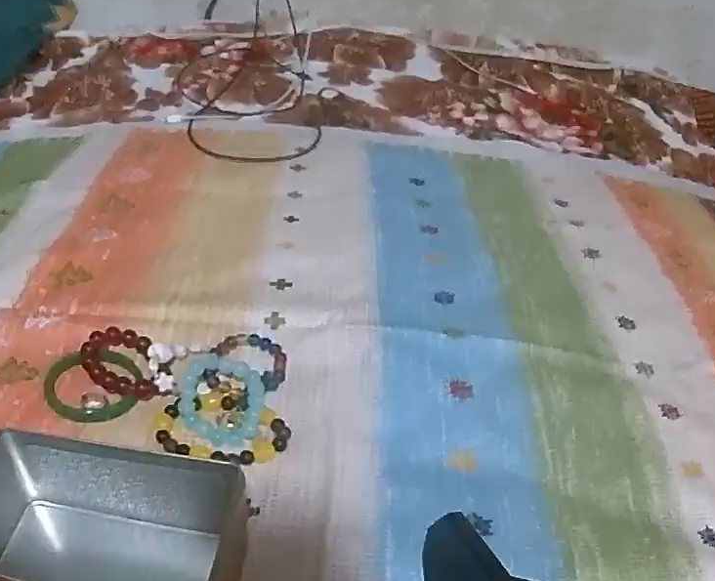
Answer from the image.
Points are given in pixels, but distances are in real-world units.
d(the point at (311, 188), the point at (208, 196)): 11.4cm
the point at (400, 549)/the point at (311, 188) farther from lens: the point at (311, 188)
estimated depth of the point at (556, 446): 40.0cm
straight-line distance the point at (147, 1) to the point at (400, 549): 108.7cm
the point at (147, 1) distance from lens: 102.9cm
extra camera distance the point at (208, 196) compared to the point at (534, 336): 13.8cm
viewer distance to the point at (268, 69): 95.2cm
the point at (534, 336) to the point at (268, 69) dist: 67.4cm
